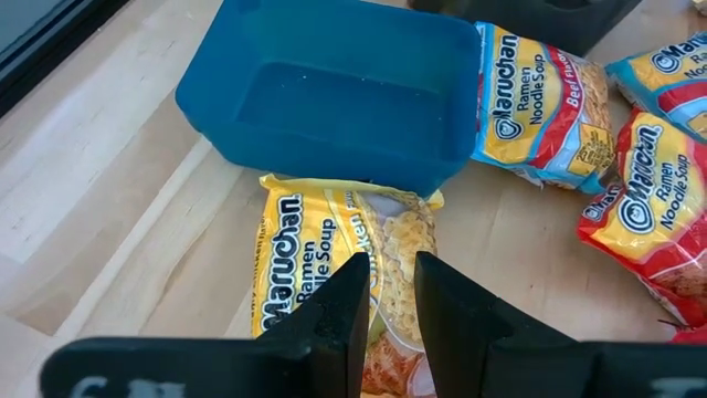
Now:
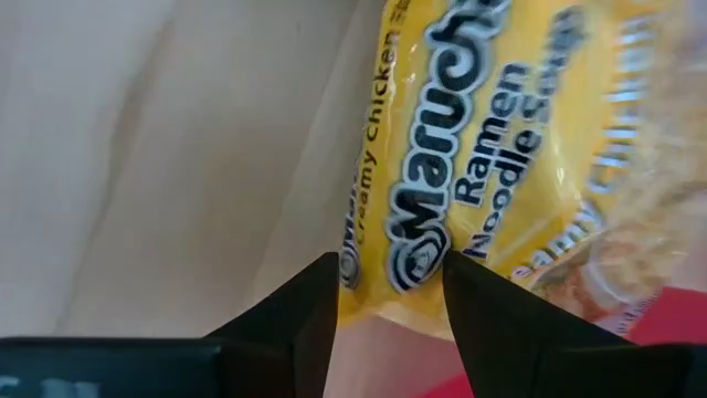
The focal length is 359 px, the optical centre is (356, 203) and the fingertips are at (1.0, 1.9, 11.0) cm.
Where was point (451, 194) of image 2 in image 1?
[294, 300]
